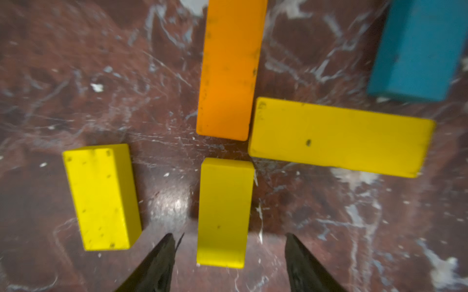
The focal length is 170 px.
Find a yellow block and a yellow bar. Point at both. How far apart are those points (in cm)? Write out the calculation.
Yellow block: pixel (303, 133), depth ≈ 8.7 cm
Yellow bar: pixel (226, 183), depth ≈ 9.3 cm
Difference in the image plane ≈ 4.8 cm
Depth difference = 9.3 - 8.7 = 0.6 cm
Straight-line distance = √(difference in the image plane² + depth difference²) = √(4.8² + 0.6²) = 4.8 cm
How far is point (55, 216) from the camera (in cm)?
11.8
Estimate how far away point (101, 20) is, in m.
0.095
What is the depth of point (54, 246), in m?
0.122
